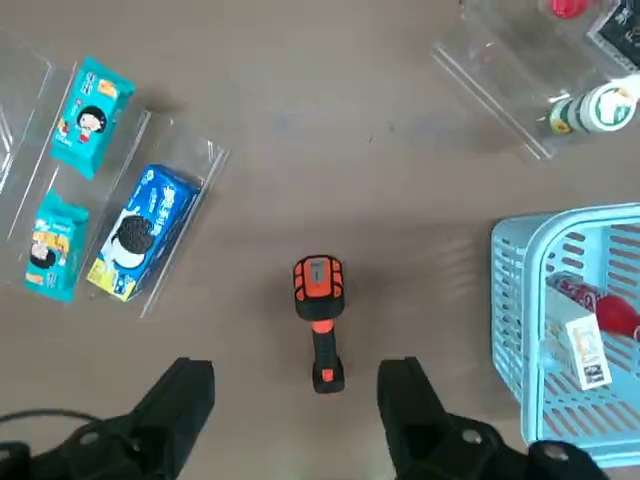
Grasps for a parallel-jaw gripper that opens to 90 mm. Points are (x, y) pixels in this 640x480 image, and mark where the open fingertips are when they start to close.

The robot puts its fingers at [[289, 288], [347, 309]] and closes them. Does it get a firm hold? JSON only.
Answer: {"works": true}

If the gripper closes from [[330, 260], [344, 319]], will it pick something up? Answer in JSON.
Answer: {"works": false, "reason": "slips"}

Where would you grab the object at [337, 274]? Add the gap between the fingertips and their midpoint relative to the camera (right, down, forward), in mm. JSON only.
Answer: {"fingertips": [[291, 302], [347, 289]], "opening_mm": 81, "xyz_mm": [-6, 72, 544]}

